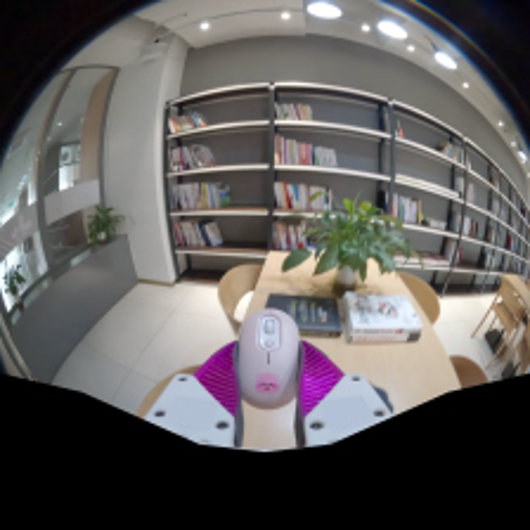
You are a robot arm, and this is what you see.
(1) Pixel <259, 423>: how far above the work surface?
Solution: 0.0 cm
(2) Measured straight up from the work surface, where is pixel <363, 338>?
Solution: 1.5 cm
